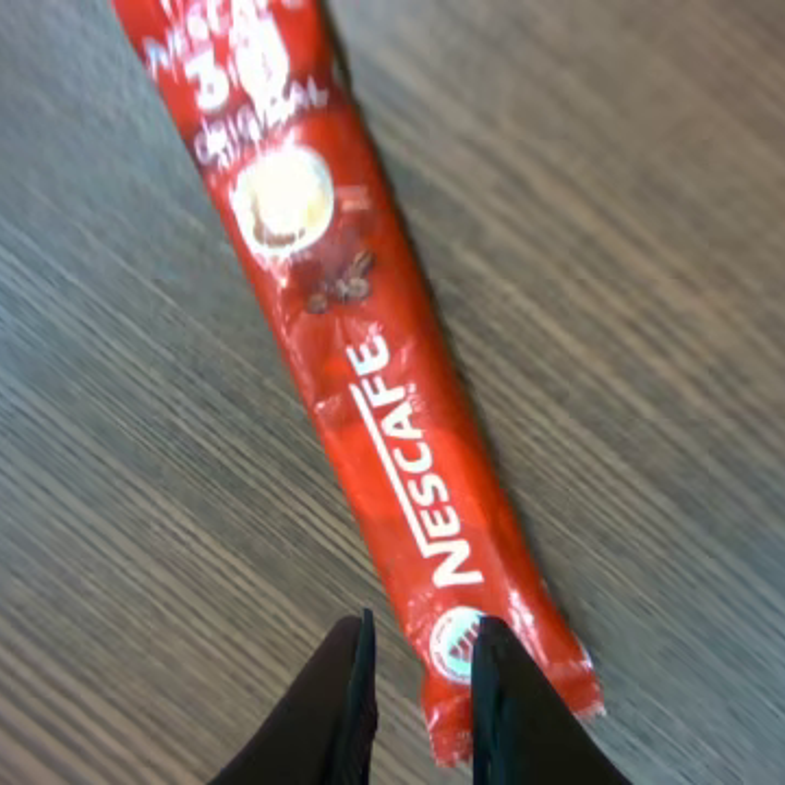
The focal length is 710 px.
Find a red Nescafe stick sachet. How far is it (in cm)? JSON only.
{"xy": [238, 57], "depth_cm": 11.6}
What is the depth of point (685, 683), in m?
0.135
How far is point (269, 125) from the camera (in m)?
0.117
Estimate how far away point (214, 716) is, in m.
0.148
